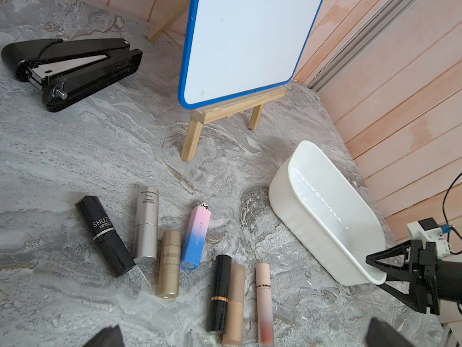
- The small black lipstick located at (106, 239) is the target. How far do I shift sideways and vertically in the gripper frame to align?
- 12.5 centimeters to the left; 5.6 centimeters down
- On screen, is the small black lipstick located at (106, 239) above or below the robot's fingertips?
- above
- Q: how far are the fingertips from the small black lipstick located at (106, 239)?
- 18.7 centimeters
